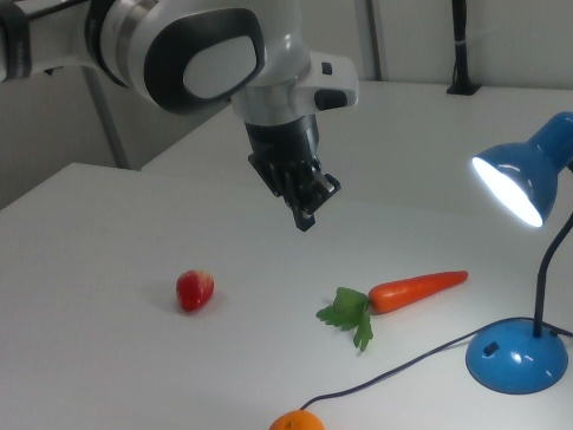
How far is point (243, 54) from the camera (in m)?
0.618
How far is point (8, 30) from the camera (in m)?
0.589
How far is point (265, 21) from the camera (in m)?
0.635
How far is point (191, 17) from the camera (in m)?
0.588
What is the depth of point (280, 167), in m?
0.800
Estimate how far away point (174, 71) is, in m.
0.587
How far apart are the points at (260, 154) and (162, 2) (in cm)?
20.1
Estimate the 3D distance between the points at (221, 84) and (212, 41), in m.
0.040
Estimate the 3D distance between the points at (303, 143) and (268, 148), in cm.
3.6
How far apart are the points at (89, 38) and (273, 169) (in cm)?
23.6
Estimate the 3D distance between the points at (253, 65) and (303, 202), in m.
0.225
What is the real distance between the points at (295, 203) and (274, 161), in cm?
8.6
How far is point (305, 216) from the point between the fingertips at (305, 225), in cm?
3.0
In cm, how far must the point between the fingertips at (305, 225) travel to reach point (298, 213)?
3.4
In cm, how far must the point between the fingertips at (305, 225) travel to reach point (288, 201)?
4.8
